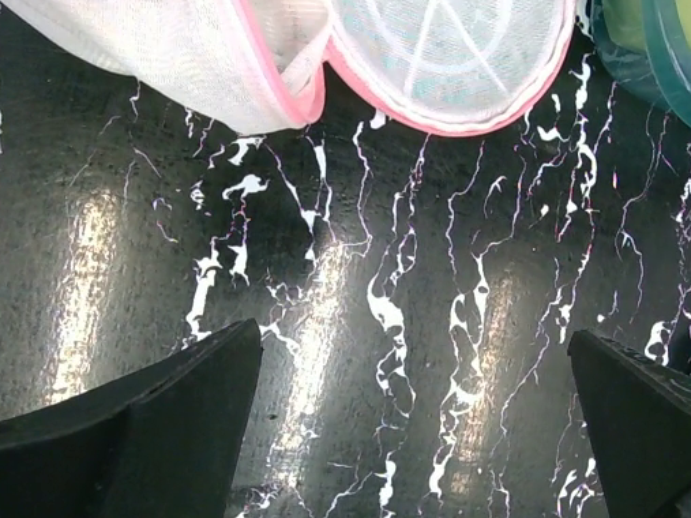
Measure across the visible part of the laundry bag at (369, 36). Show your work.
Real span ≈ 25.8 cm
Edges: (45, 36), (570, 36)
Span in pixels = 570 − 45 = 525 px
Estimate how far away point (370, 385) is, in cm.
31.3
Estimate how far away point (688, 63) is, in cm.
26.4
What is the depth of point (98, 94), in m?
0.24
